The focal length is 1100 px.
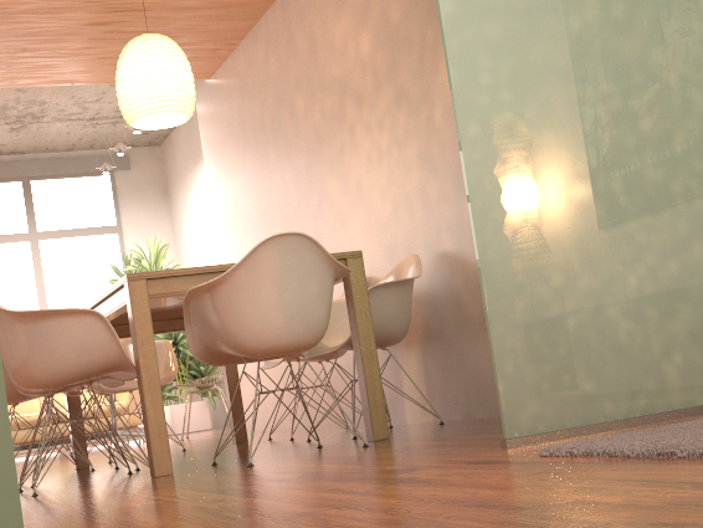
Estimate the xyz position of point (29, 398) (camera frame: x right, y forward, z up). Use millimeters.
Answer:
(-1691, 5624, -701)

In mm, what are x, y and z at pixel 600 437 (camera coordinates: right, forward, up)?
(646, 2876, -454)

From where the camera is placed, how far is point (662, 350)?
3459mm

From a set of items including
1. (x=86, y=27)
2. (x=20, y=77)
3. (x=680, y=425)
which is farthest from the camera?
(x=20, y=77)

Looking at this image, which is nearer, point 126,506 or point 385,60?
point 126,506

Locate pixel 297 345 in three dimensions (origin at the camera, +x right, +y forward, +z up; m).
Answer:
(-0.21, 4.29, -0.32)

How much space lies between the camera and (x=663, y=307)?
349cm

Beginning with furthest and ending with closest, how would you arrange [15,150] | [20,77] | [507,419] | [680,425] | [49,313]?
[15,150]
[20,77]
[49,313]
[507,419]
[680,425]

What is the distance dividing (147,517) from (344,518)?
0.76m

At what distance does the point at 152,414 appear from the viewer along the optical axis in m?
4.24

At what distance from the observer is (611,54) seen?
3.56 meters

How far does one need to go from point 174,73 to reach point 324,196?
4.92ft

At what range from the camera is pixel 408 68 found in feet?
18.6

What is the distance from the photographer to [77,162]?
41.4 ft

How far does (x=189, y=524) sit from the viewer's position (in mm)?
2325

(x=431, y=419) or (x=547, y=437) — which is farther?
(x=431, y=419)

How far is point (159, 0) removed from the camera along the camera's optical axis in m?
6.91

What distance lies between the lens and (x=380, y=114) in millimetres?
6011

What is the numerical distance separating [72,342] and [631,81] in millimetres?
2279

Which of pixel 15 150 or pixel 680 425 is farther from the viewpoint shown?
pixel 15 150

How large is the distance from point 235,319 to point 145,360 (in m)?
0.40

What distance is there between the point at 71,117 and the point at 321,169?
5293 mm

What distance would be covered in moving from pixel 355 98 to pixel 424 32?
2.87 feet
